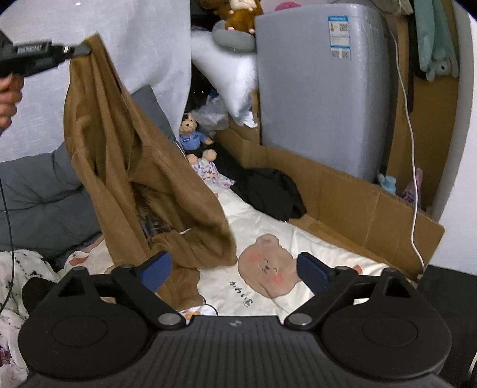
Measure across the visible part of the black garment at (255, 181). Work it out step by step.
Actual size ≈ 14.5 cm
Opposite edges: (246, 202), (262, 168)
Apparent size = √((262 - 246)² + (202 - 168)²) = 38 px
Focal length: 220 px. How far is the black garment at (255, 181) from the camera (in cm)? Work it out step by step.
Distance = focal length · actual size / apparent size = 220 · 14.5 / 38 = 83.9 cm
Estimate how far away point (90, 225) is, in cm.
74.2
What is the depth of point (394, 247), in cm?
52.4
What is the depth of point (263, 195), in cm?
80.5
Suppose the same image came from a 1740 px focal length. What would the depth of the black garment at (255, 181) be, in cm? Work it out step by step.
Distance = focal length · actual size / apparent size = 1740 · 14.5 / 38 = 663.9 cm
